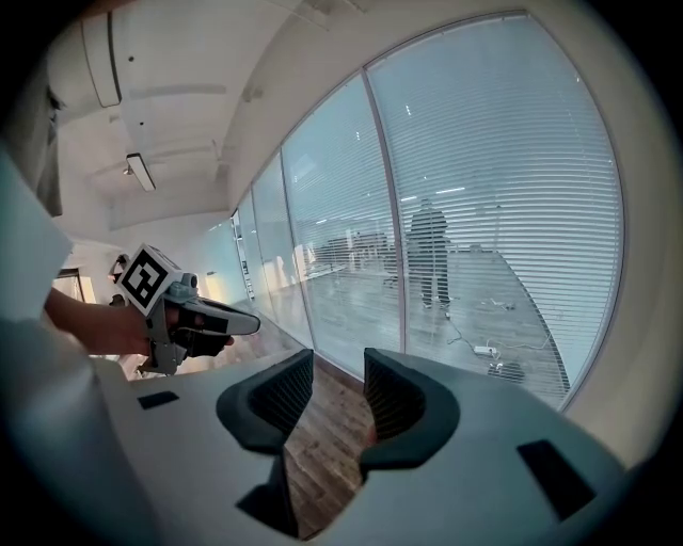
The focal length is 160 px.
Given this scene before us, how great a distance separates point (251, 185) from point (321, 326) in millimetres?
2412

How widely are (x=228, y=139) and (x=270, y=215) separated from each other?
6.671ft

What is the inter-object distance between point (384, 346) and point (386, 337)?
0.285 ft

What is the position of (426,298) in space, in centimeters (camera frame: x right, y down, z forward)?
(48.1, 14.9, 80.8)

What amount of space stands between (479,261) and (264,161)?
237.7 centimetres

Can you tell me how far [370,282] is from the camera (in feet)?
3.463

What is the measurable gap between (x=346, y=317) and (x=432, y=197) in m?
1.059

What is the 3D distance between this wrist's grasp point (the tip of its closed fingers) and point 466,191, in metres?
0.834

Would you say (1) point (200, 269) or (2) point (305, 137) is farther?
(1) point (200, 269)

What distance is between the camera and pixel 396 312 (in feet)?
3.156

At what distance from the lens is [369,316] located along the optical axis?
44.37 inches

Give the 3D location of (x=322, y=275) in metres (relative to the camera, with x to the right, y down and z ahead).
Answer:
(-0.132, 0.043, 1.413)

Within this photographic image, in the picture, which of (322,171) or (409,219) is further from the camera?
(322,171)

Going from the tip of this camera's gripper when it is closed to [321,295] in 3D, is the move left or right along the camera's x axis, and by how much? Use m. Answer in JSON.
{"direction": "left", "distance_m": 0.144}

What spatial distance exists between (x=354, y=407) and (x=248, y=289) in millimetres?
3962

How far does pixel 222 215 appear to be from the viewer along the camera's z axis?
3.555 meters

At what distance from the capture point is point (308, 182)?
1.266 metres

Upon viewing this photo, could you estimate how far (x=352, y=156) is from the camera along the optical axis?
91.3cm

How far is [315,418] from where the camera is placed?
100.5 centimetres

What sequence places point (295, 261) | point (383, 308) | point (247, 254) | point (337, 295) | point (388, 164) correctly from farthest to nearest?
point (247, 254), point (295, 261), point (337, 295), point (383, 308), point (388, 164)

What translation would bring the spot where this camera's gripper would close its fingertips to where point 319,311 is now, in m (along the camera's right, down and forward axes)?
(-0.178, 0.366, 1.498)

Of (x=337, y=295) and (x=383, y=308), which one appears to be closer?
(x=383, y=308)

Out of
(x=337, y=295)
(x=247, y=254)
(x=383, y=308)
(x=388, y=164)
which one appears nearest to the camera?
(x=388, y=164)

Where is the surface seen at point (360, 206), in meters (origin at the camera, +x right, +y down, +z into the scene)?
(0.141, -0.408, 0.974)

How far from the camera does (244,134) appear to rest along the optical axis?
2103mm

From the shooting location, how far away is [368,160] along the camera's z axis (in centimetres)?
84.4

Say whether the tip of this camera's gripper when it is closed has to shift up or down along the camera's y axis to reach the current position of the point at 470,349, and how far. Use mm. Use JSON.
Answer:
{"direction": "down", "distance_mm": 367}
